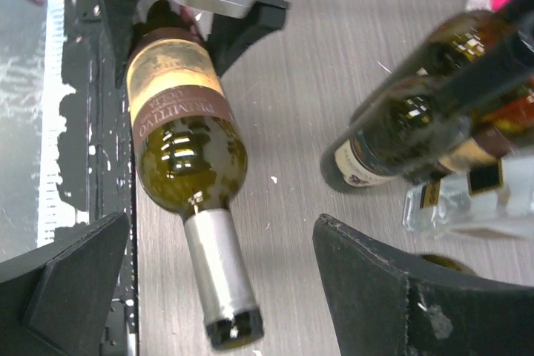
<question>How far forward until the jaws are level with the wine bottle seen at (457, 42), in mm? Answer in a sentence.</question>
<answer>For the fingertips to be even with the wine bottle seen at (457, 42), the arm must advance 172 millimetres.</answer>
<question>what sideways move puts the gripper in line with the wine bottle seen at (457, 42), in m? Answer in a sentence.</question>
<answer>I need to move sideways to line up with the wine bottle seen at (457, 42), and the move is 0.196 metres right.</answer>
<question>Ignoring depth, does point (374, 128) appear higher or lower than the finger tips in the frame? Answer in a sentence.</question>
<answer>In the frame, point (374, 128) appears higher than the finger tips.</answer>
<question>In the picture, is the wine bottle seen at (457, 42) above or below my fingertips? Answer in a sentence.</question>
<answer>The wine bottle seen at (457, 42) appears above the fingertips in the picture.</answer>
